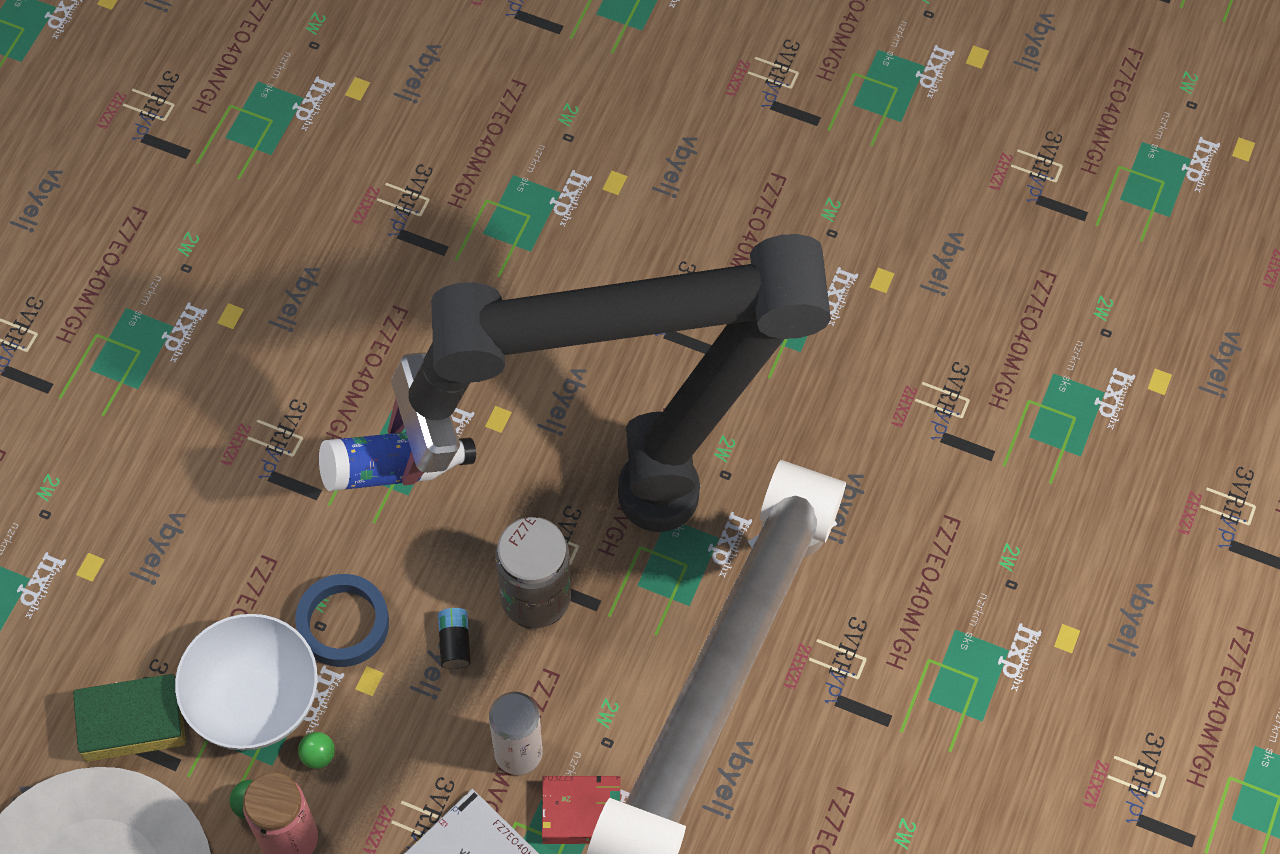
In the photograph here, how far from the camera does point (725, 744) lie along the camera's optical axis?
2595 millimetres

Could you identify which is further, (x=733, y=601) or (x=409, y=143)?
(x=409, y=143)

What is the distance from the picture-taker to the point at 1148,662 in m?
2.641

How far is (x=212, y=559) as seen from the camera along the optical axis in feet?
8.800

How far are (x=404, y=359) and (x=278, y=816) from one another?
493mm

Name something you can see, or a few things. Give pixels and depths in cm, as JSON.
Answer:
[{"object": "battery", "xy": [454, 638], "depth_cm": 261.0}, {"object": "can", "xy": [516, 733], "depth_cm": 245.8}]

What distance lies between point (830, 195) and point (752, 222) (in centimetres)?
10.4

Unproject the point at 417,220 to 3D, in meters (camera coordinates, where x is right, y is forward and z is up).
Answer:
(-0.272, 2.876, 0.252)

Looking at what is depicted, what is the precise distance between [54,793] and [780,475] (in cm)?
88.1

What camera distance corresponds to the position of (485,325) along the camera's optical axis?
2.341m

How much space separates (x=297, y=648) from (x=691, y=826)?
0.477 meters

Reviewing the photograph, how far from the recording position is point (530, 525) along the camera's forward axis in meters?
2.545

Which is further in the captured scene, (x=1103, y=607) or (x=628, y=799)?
(x=1103, y=607)

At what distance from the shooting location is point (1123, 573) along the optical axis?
2687 mm

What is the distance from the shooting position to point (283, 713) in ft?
8.526

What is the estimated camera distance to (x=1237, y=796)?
2.576 metres

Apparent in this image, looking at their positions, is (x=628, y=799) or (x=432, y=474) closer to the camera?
(x=628, y=799)

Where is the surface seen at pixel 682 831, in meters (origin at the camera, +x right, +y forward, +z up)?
(0.036, 1.988, -0.342)
